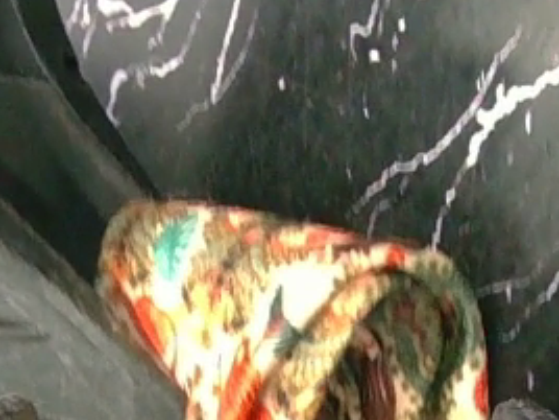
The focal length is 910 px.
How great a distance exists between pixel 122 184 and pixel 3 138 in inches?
1.20

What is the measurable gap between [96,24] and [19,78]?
0.072 metres

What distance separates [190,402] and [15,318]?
3.8 centimetres

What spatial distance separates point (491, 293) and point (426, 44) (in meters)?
0.051

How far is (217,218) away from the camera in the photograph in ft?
0.588

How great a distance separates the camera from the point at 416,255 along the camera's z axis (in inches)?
6.09

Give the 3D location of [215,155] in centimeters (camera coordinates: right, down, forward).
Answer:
(-1.6, -1.3, 23.4)

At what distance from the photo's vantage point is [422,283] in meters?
0.157

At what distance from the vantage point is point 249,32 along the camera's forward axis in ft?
0.733

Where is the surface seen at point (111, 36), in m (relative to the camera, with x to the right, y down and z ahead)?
(-0.049, -0.050, 0.273)

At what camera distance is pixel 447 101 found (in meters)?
0.177

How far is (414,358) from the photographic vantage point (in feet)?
0.527

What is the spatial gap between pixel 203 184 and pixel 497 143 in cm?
9.2

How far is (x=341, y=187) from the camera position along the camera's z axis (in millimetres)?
200

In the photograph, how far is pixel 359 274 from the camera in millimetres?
149

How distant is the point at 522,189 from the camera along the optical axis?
164 mm

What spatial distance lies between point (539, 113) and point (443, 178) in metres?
0.024

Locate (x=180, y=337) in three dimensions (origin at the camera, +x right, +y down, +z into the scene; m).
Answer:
(-0.019, 0.025, 0.173)
